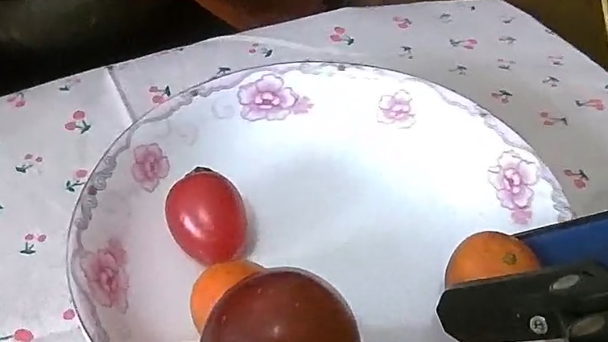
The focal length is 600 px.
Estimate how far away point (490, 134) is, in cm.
24.2
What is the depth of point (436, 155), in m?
0.26
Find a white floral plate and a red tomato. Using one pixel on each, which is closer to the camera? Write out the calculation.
White floral plate: at (361, 175), depth ≈ 25.9 cm
Red tomato: at (204, 207), depth ≈ 21.4 cm
Compare the depths: 21.4 < 25.9
Closer: red tomato
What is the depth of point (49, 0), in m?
0.36
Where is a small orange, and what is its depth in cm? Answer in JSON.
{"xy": [486, 254], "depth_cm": 17.2}
